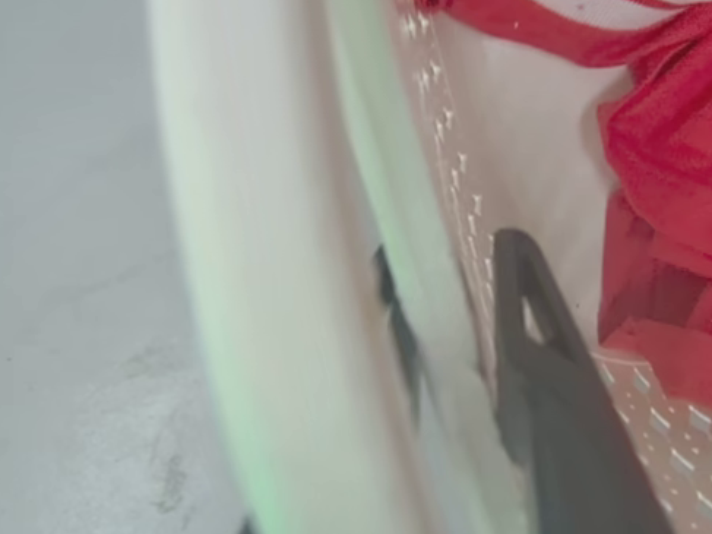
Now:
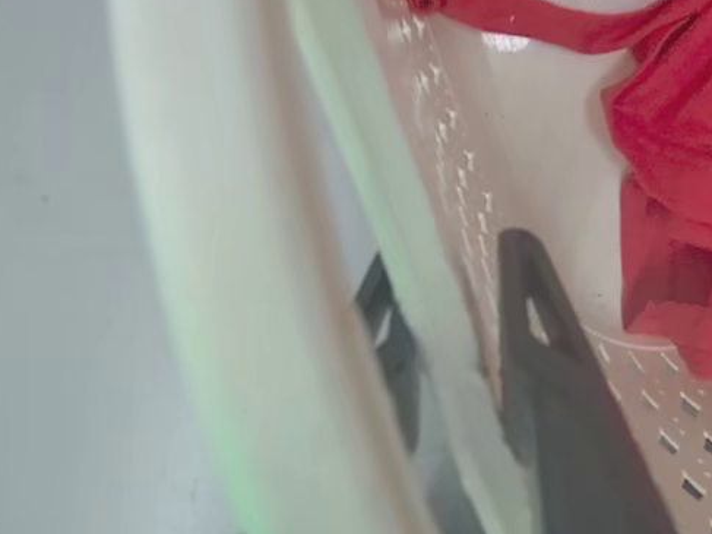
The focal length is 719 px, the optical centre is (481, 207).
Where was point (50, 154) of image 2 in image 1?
out of view
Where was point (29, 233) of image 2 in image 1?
out of view
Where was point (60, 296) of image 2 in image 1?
out of view
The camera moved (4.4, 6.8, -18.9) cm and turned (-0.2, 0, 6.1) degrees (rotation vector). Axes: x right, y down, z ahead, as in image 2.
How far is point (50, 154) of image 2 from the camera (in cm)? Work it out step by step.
Same point in image 1: out of view, so can't triangulate
Depth by eye: about 41.6 cm
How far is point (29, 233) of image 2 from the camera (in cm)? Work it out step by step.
Same point in image 1: out of view, so can't triangulate
Depth by eye: about 42.2 cm
